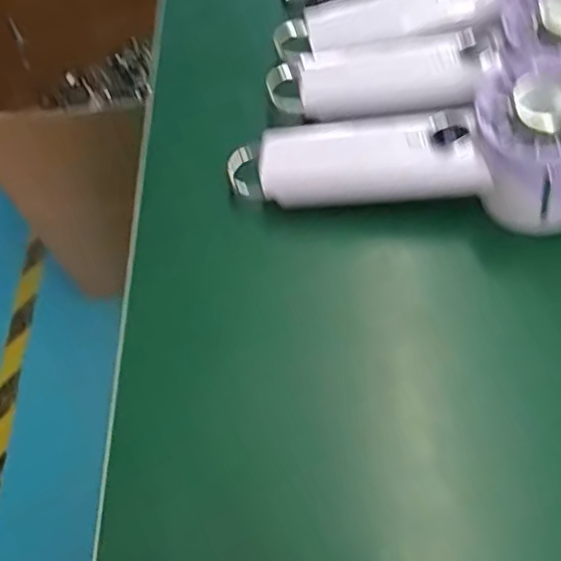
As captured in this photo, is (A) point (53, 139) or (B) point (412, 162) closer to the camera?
(B) point (412, 162)

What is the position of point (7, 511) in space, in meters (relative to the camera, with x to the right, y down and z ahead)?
(-0.449, 0.382, 1.045)

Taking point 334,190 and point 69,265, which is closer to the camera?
point 334,190

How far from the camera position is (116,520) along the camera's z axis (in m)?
0.44

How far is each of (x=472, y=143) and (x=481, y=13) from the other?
0.307 feet

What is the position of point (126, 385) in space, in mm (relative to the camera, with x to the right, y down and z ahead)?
(-111, 76, 454)

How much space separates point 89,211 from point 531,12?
81.7 centimetres

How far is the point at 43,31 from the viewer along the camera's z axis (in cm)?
119.5

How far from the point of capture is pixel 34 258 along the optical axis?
53.09 inches

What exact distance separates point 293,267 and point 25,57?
1.02 meters

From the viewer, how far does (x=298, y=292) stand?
0.43 metres

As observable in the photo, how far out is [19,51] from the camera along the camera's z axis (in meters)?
1.21

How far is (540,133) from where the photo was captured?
280mm

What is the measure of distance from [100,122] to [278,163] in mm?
658

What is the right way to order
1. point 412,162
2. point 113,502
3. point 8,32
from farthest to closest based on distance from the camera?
point 8,32 → point 113,502 → point 412,162

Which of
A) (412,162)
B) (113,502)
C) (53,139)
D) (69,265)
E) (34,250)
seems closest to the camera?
(412,162)

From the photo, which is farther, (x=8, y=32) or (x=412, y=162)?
(x=8, y=32)

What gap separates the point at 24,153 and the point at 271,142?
2.340ft

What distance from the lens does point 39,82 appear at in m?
1.26

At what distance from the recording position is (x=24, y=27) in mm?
1180

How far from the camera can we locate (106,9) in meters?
1.19

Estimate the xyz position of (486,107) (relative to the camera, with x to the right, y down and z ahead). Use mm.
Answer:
(101, -85, 302)

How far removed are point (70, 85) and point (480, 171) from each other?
114.6 centimetres
